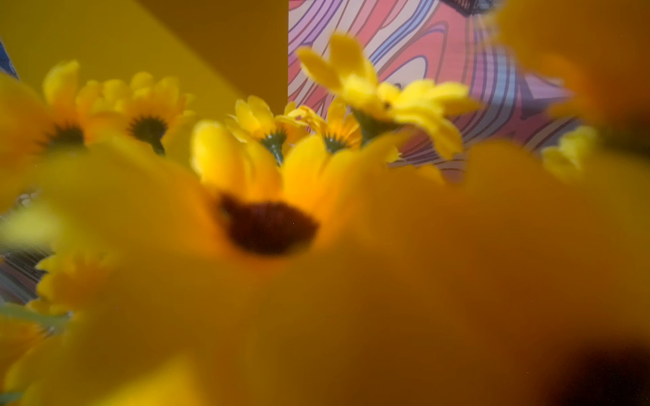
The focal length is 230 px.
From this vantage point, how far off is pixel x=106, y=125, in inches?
It's 3.7 inches away.
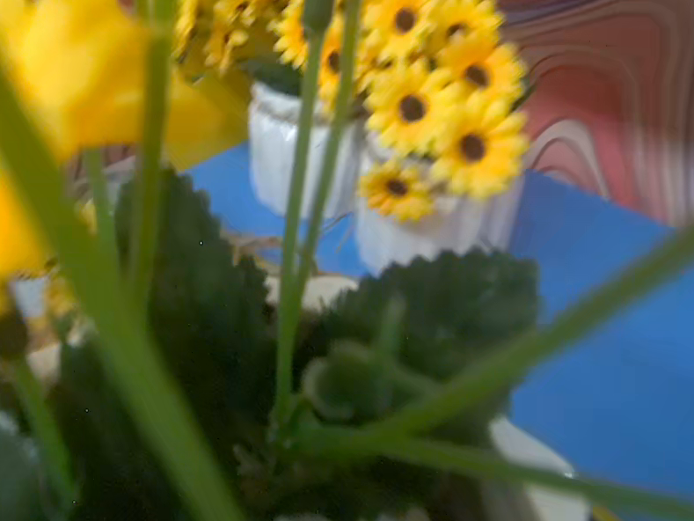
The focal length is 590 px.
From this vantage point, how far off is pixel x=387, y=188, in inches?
It's 12.0 inches away.
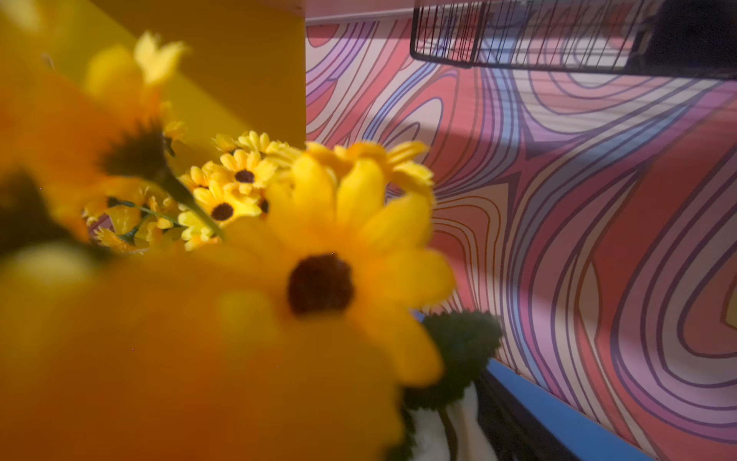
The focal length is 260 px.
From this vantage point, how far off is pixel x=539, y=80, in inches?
It's 12.5 inches away.
